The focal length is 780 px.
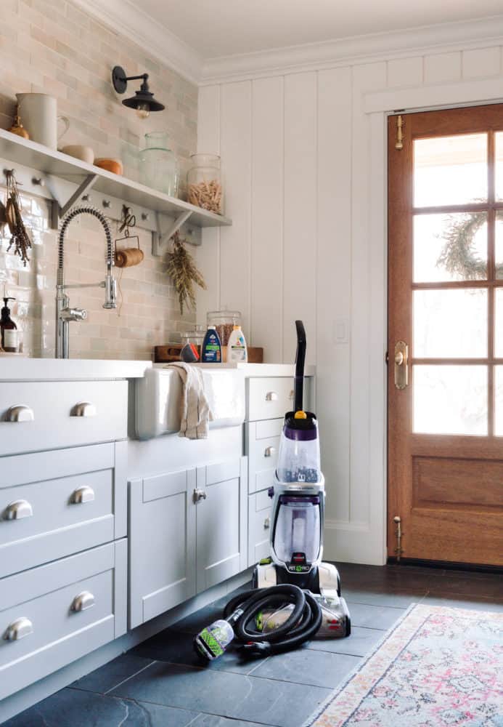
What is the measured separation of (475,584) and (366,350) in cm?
117

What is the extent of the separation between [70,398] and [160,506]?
1.95 feet

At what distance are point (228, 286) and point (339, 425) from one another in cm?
93

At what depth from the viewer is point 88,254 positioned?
3.21m

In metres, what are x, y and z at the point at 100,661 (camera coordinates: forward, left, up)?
(2.38, 0.46, -0.91)

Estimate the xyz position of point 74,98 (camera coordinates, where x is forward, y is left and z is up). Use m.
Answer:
(3.16, 0.72, 1.08)

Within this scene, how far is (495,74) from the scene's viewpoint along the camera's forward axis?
3.56m

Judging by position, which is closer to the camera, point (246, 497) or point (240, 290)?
point (246, 497)

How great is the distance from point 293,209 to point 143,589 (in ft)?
7.12

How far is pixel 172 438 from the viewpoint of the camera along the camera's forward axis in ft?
8.82

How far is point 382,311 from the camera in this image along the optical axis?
12.2 ft

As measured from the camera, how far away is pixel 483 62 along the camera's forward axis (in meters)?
3.58

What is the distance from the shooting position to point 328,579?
2.90 metres

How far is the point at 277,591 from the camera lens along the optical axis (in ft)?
8.76

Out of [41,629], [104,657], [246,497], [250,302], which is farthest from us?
[250,302]

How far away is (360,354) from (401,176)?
2.88 feet

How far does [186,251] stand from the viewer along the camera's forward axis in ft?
13.1

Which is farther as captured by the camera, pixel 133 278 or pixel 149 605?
pixel 133 278

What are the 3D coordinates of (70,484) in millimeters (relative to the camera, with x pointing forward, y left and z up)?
(2154, 503, -335)

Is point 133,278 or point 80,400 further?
point 133,278

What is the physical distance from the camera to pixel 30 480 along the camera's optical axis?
6.57 feet

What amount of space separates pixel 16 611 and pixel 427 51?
10.1 feet

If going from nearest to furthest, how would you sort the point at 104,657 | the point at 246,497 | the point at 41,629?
the point at 41,629, the point at 104,657, the point at 246,497
